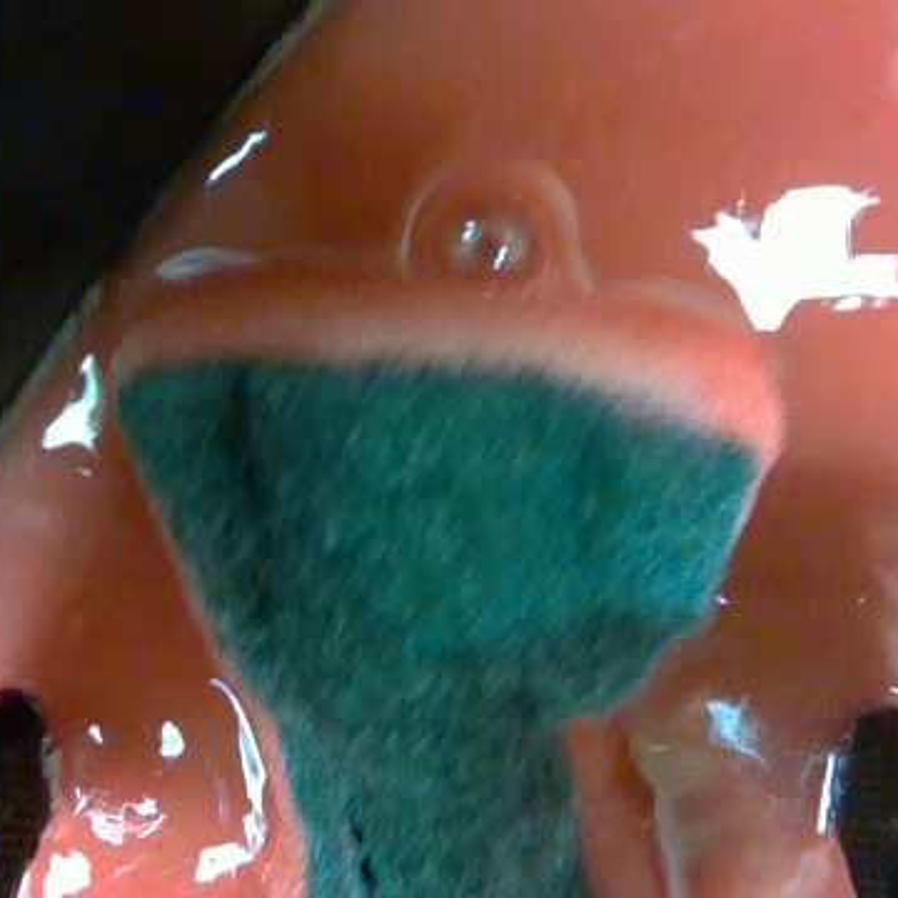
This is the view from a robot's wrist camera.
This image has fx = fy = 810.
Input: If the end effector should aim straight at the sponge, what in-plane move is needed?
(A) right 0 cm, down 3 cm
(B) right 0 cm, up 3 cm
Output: (B)
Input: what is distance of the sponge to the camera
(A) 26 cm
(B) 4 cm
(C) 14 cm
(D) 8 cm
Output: (D)
